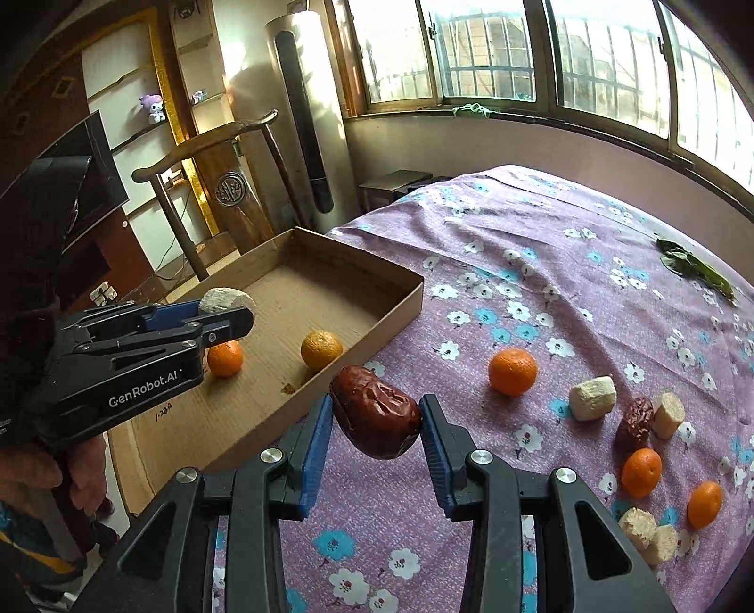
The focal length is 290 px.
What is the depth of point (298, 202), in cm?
84.1
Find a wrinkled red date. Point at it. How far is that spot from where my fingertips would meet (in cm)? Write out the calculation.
Where the fingertips would meet: at (375, 405), depth: about 12.9 cm
Wrinkled red date: at (375, 413), depth: about 10.8 cm
Forward = object depth - fingertip depth = 10.8 - 12.9 = -2.1 cm
Right of the fingertips: about 0.0 cm
Down from the fingertips: about -0.3 cm
Total distance = sqrt(forward^2 + right^2 + down^2) = sqrt((-2.1)^2 + 0.0^2 + (-0.3)^2) = 2.1 cm
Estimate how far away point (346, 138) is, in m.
1.77
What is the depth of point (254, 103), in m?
1.42
